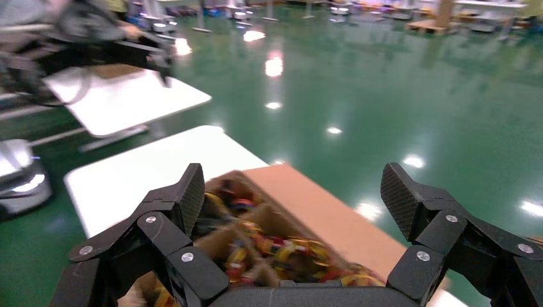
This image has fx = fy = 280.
The picture puts the box at (256, 237) at a depth of 16.8 inches.
Of the spot at (56, 210) and the spot at (205, 232), the more remote from the camera is the spot at (56, 210).
The distance from the camera to the spot at (50, 154) comes out to 82.3 inches.
Measured from the camera, the spot at (231, 146) is 44.7 inches away.
